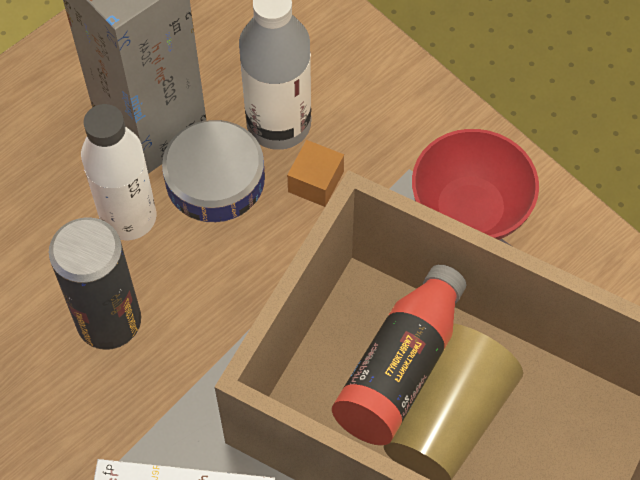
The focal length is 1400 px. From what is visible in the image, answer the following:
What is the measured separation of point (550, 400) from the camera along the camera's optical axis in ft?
3.601

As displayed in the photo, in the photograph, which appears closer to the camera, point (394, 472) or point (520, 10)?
point (394, 472)

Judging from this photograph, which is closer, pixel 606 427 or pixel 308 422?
pixel 308 422

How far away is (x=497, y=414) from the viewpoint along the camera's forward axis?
1.092m

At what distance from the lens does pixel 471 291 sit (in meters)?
1.096

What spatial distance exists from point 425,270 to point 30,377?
326 mm

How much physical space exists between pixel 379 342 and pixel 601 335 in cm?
17.5

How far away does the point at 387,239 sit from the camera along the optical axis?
3.593ft

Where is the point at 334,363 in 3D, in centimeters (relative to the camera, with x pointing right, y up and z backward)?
(1.2, -9.8, -111.3)

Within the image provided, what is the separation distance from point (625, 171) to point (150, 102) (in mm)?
1280

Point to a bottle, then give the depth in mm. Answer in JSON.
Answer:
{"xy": [276, 75], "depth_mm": 1108}

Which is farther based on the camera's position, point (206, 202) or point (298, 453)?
point (206, 202)

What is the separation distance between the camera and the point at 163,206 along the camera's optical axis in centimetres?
118.4

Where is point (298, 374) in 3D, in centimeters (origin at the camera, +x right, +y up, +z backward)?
(-1.7, -10.7, -110.8)

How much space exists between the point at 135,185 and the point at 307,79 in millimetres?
167

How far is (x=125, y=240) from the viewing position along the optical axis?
3.837ft

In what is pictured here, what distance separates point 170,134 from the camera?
3.858 ft

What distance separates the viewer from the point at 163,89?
1.117 meters
